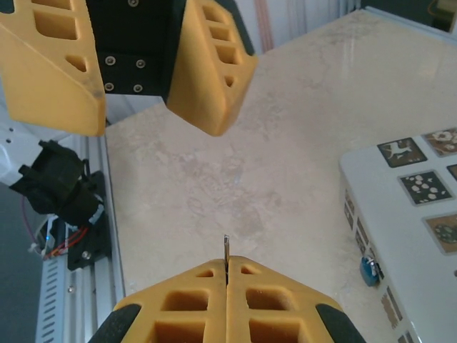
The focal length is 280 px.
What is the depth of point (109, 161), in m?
0.59
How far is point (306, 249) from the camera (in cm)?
36.0
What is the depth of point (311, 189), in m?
0.41
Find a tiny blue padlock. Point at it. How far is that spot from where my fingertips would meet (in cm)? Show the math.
Where the fingertips would meet: pixel (228, 271), depth: about 9.4 cm
Tiny blue padlock: pixel (368, 271), depth: about 29.2 cm
Forward = object depth - fingertip depth = 29.2 - 9.4 = 19.8 cm
Right of the fingertips: about 14.8 cm
Down from the fingertips: about 7.2 cm
Total distance = sqrt(forward^2 + right^2 + down^2) = sqrt(19.8^2 + 14.8^2 + 7.2^2) = 25.7 cm
